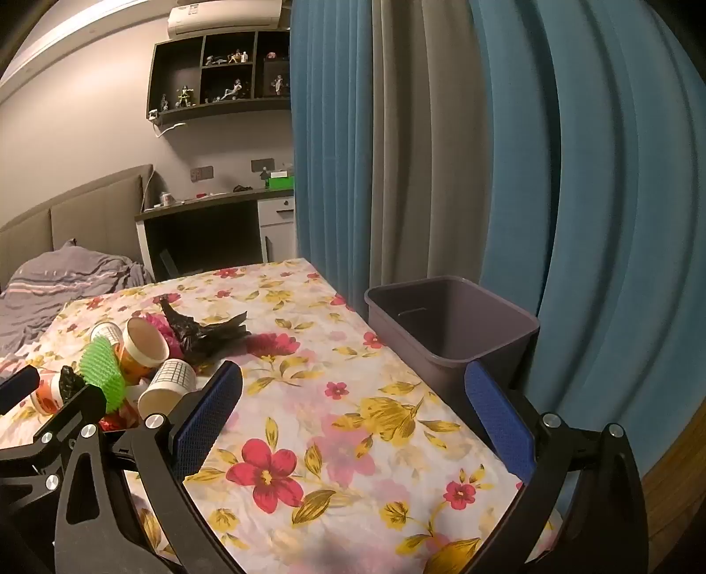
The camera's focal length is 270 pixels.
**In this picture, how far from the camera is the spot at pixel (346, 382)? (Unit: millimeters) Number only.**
328

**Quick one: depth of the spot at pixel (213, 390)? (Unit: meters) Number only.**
0.083

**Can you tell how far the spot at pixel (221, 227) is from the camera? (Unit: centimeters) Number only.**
157.5

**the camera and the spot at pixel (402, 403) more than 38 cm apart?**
no

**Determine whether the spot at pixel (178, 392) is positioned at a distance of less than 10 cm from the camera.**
no

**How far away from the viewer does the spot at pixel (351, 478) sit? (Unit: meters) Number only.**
0.204

